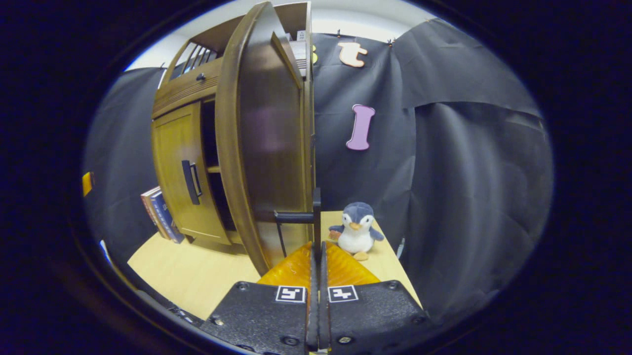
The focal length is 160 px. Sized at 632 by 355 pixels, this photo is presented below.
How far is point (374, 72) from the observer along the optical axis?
2.335 feet

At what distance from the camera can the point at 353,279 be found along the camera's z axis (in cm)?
7.2

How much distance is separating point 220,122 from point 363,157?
34.44 inches

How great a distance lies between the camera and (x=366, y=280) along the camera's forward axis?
0.230 feet

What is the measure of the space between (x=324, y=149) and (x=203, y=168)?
0.64 m

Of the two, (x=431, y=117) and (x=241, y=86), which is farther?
(x=431, y=117)

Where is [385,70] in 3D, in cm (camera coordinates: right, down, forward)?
(44.9, -81.9, 70.4)

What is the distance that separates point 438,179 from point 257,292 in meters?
0.83

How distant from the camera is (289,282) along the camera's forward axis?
0.07 m

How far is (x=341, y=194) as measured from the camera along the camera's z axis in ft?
3.13

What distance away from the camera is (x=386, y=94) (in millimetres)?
768

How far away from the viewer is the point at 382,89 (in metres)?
0.76

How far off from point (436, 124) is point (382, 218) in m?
0.74

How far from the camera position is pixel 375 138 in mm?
844

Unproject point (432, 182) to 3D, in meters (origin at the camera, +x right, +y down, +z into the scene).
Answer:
(0.595, 0.004, 0.655)

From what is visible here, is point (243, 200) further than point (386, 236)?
No

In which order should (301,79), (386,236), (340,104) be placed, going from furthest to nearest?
(386,236), (340,104), (301,79)

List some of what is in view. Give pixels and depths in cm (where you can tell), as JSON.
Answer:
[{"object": "penguin plush", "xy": [355, 229], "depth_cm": 45.6}, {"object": "door", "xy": [266, 148]}]
